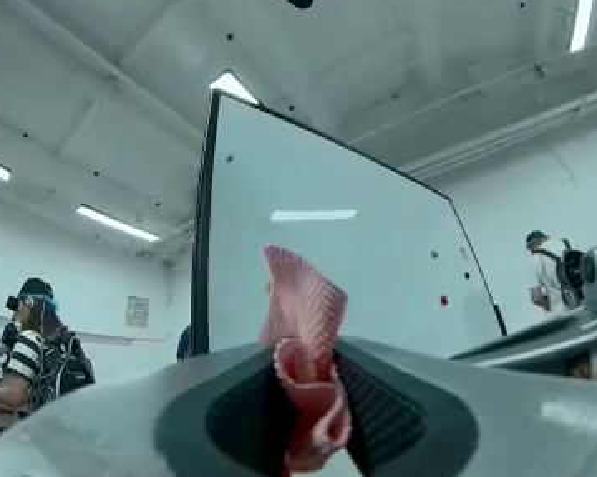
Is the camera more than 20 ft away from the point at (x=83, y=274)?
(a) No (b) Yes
a
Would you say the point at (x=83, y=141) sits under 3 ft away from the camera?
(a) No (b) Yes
a
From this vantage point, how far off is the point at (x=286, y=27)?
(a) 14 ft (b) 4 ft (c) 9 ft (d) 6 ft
d
